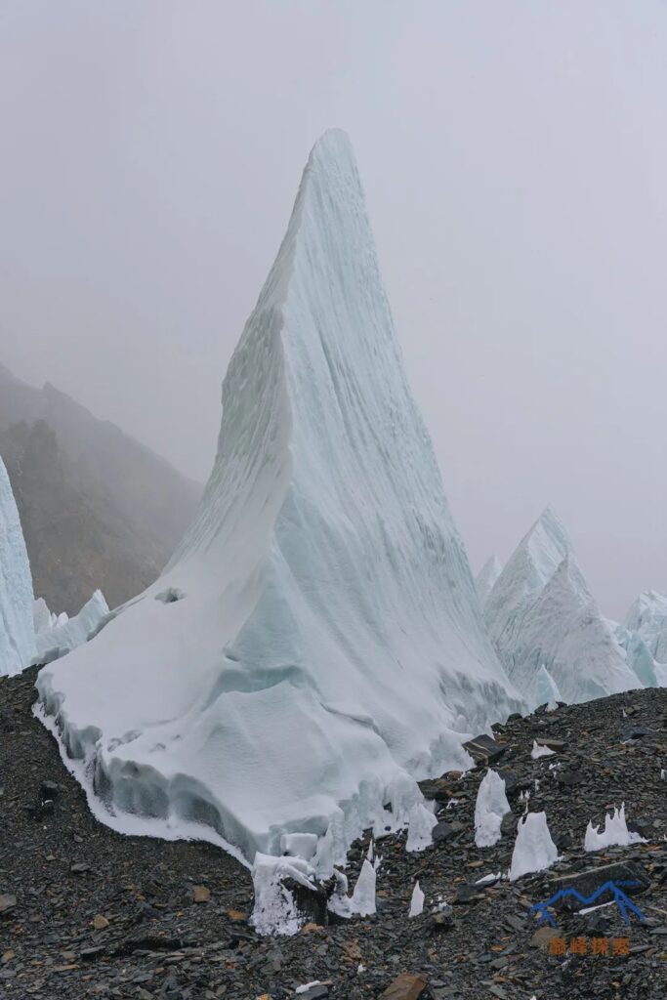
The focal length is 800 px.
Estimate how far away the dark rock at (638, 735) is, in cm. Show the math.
Opposite edges: (620, 738), (652, 732)
Actual size: about 40.7 cm
Size in pixels = sqrt((652 - 620)^2 + (738 - 732)^2) = 33 px
Depth = focal length * actual size / size in pixels = 800 * 40.7 / 33 = 986.7 cm
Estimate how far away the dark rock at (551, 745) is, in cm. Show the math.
Opposite edges: (534, 741), (567, 746)
Actual size: about 40.9 cm
Size in pixels = sqrt((567 - 534)^2 + (746 - 741)^2) = 33 px
Depth = focal length * actual size / size in pixels = 800 * 40.9 / 33 = 991.5 cm
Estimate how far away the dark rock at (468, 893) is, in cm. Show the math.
Opposite edges: (456, 893), (483, 893)
Actual size: about 21.0 cm
Size in pixels = 483 - 456 = 27 px
Depth = focal length * actual size / size in pixels = 800 * 21.0 / 27 = 622.2 cm
